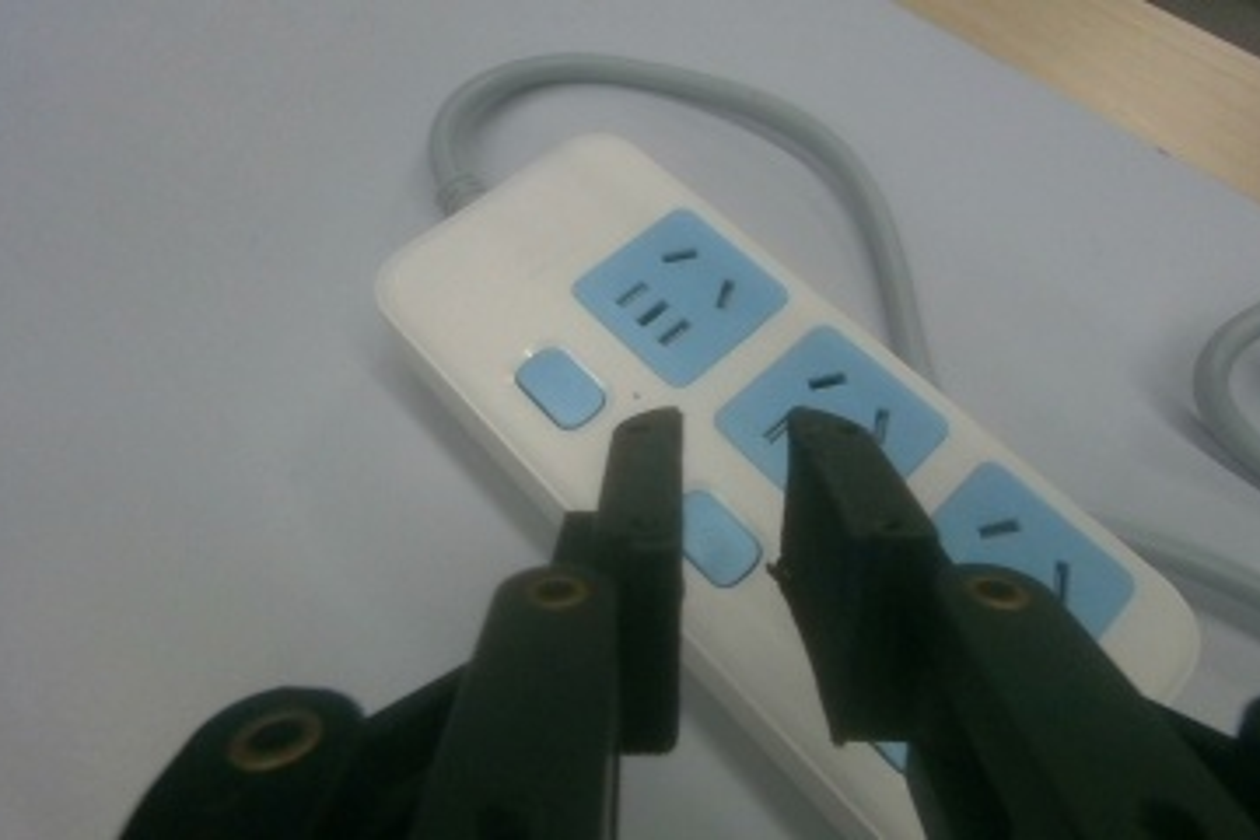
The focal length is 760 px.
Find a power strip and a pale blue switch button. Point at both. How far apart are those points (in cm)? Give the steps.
Power strip: pixel (589, 306), depth ≈ 15.9 cm
Pale blue switch button: pixel (551, 376), depth ≈ 15.2 cm
Offset across the image ≈ 1.7 cm
Depth offset = 15.9 − 15.2 = 0.7 cm
Straight-line distance = √(offset across the image² + depth offset²) = √(1.7² + 0.7²) = 1.8 cm
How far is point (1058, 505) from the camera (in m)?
0.14
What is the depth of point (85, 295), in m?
0.19
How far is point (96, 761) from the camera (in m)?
0.14
